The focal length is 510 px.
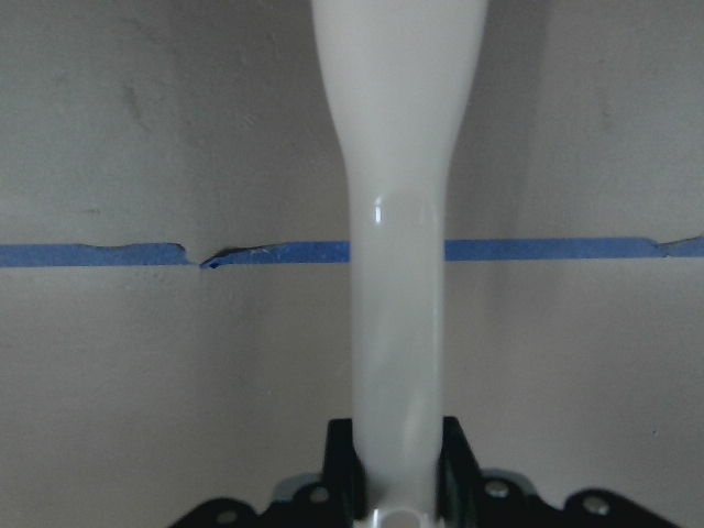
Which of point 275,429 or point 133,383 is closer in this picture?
point 133,383

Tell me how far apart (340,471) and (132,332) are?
0.432 feet

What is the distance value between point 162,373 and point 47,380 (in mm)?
51

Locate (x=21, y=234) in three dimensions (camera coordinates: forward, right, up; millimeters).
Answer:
(191, -125, 12)

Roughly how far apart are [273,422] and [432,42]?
0.647ft

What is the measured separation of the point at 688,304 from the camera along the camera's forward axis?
229mm

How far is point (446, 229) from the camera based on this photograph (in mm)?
201

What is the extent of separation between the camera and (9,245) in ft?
0.63

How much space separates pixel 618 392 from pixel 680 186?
11.1 centimetres

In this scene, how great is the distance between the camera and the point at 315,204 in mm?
192

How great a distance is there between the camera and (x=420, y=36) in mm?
112

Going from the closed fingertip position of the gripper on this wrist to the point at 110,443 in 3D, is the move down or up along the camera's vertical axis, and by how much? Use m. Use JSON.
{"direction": "down", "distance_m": 0.031}

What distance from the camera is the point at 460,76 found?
119 mm

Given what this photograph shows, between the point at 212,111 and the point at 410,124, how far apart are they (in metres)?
0.09

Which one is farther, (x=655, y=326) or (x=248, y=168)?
(x=655, y=326)

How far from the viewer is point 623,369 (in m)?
0.25

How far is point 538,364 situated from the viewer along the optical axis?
243 mm

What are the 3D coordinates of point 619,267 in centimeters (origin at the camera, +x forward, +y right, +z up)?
(21.6, 11.3, -0.1)

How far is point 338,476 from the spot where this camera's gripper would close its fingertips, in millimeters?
41

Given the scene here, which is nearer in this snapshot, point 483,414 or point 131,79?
point 131,79

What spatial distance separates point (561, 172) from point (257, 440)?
189 mm

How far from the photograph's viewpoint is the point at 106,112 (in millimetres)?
170

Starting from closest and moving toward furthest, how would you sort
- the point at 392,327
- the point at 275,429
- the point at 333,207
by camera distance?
1. the point at 392,327
2. the point at 333,207
3. the point at 275,429

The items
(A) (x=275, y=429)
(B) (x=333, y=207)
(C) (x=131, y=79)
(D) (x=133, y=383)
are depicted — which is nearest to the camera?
(C) (x=131, y=79)

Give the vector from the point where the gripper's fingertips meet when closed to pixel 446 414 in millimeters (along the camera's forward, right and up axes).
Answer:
(95, 34, -17)

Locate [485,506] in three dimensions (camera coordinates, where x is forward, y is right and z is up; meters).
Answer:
(0.108, 0.028, -0.051)

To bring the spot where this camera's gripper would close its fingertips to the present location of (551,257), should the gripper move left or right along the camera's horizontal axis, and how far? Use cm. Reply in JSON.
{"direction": "right", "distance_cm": 7.0}
